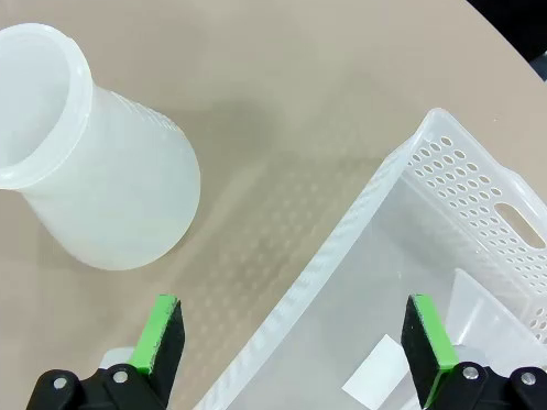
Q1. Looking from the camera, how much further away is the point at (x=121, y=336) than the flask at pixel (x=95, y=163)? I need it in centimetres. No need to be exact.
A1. roughly 13 cm

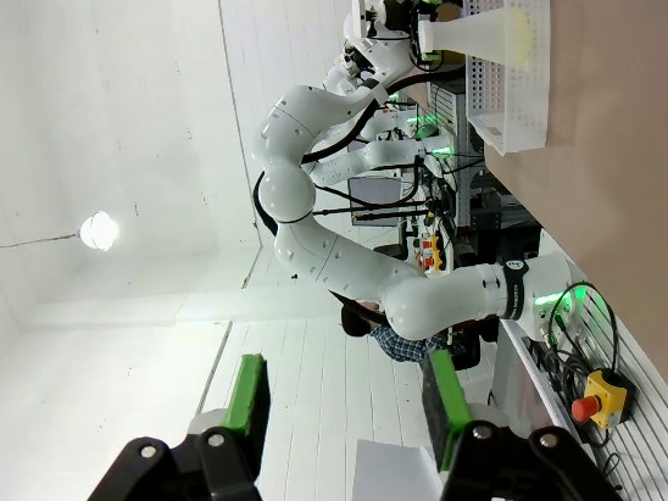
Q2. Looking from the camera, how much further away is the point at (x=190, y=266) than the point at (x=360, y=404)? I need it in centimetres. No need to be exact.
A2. roughly 205 cm

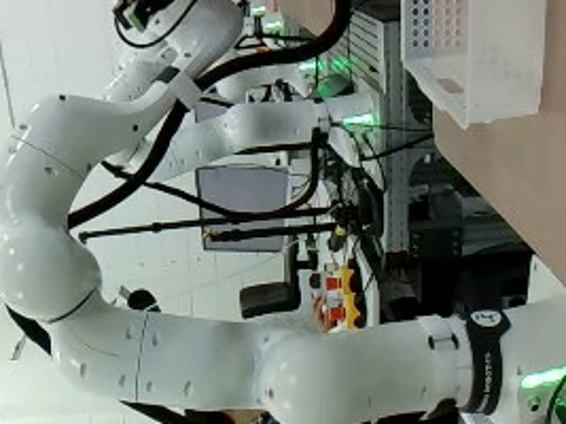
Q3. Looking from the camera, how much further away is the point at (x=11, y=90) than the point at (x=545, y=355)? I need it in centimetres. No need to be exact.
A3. roughly 360 cm

